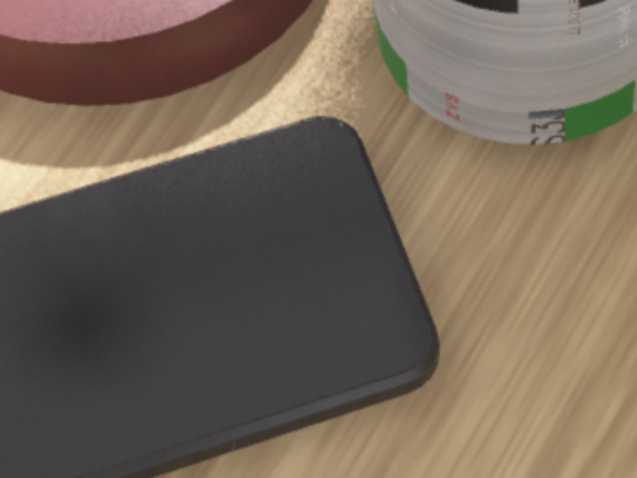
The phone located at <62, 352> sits 42.9 cm from the camera.
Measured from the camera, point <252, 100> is 46.8 cm away.
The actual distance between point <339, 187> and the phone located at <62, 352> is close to 6.8 cm.
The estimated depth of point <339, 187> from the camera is 44.4 cm.
